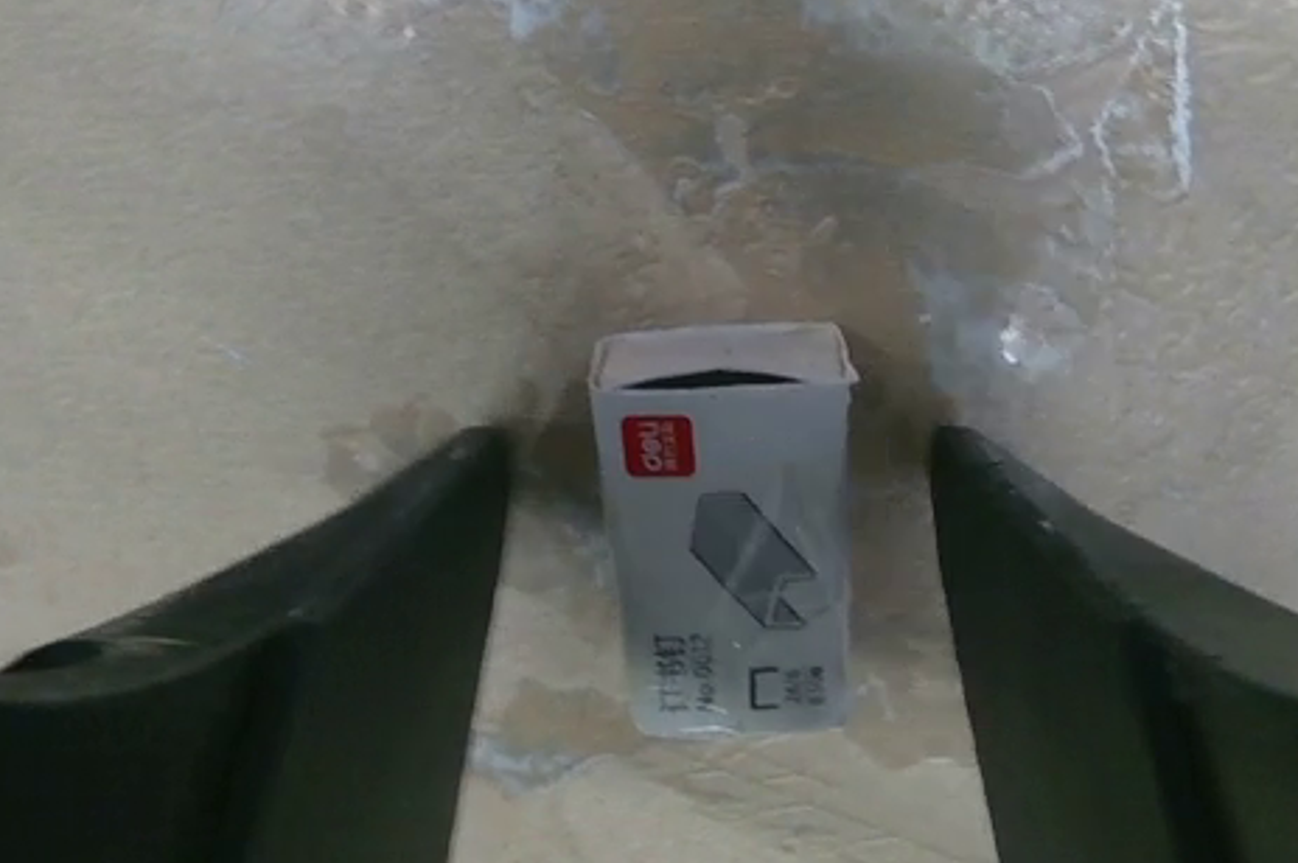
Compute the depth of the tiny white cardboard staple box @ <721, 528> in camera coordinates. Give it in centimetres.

Approximately 13.7cm

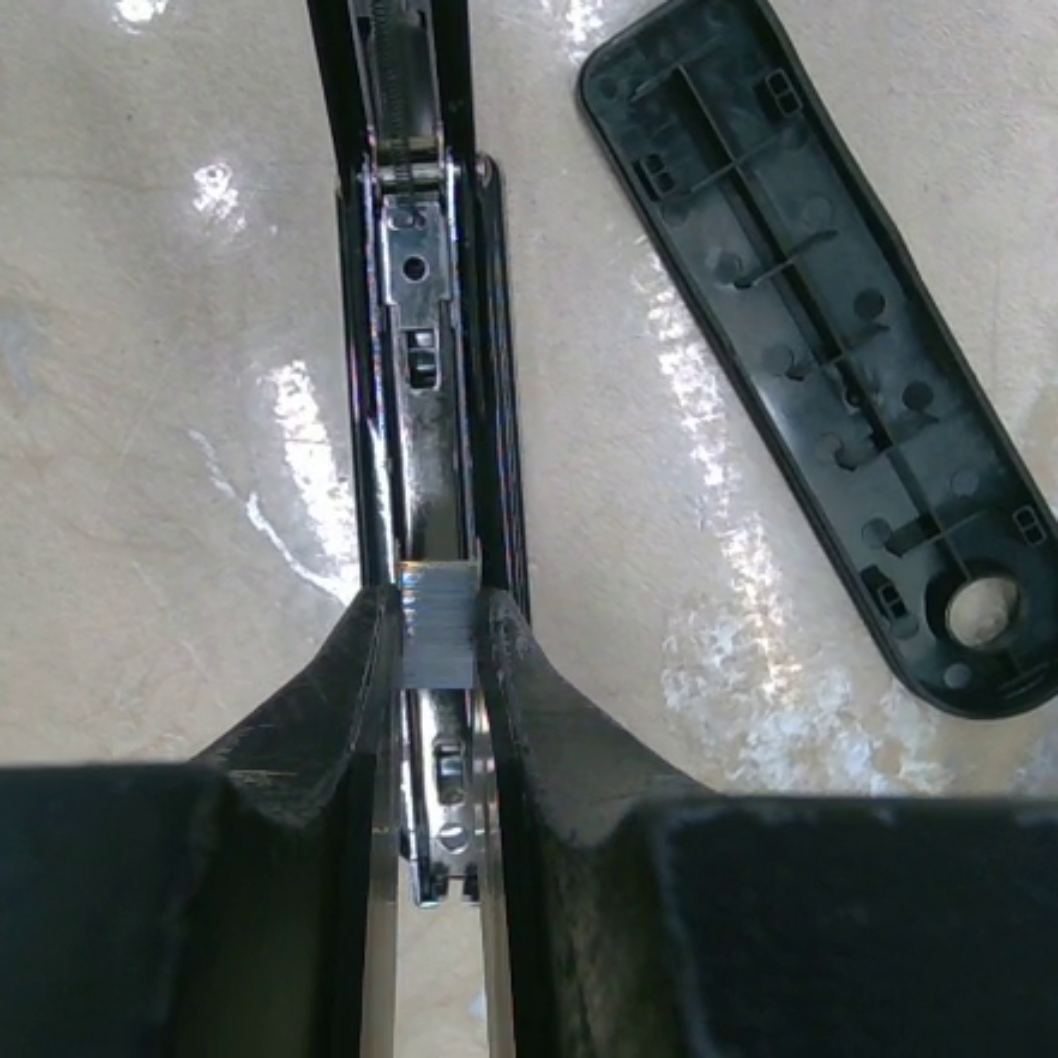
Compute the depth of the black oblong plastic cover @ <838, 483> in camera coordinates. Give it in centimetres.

Approximately 19.0cm

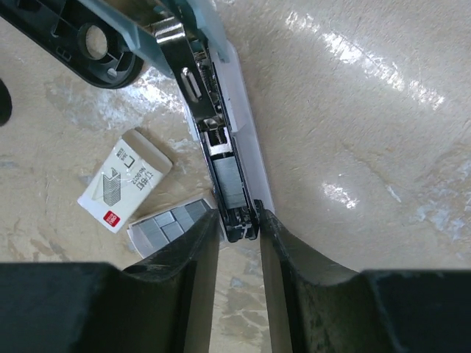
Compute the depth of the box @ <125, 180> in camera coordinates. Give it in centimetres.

Approximately 15.8cm

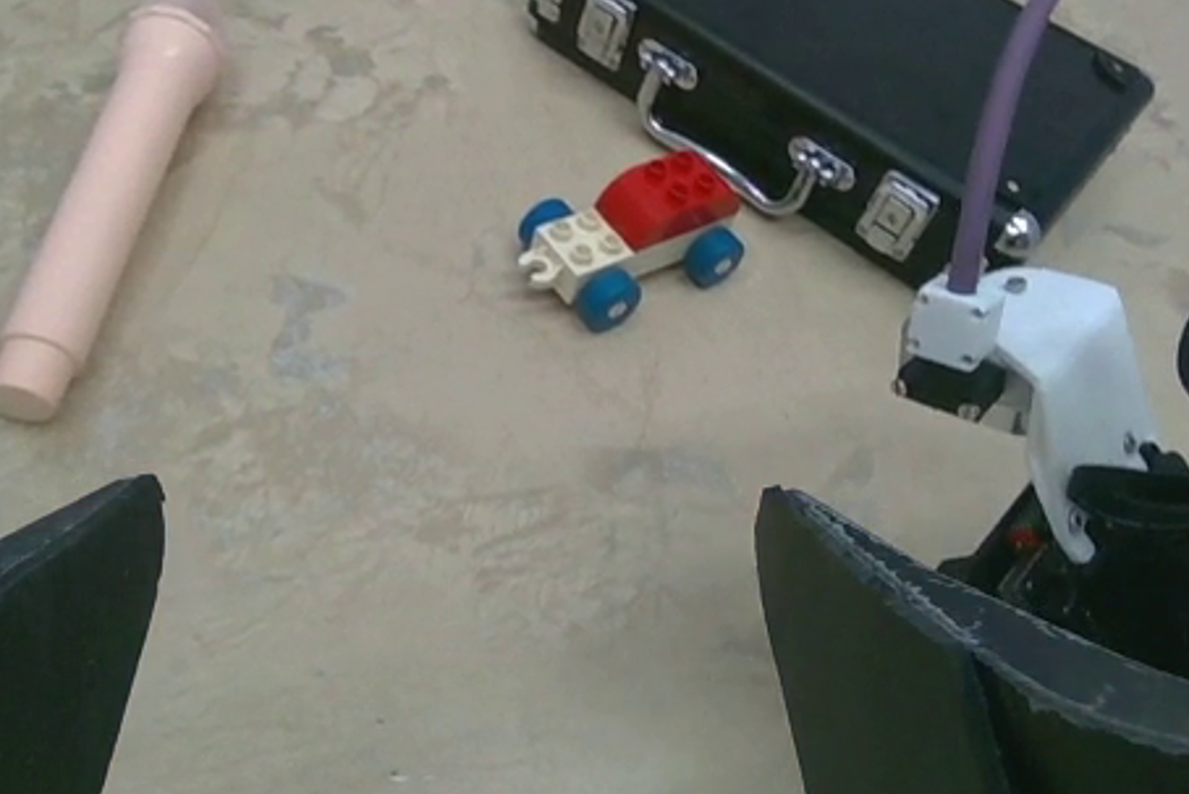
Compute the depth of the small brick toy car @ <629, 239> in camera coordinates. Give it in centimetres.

Approximately 45.0cm

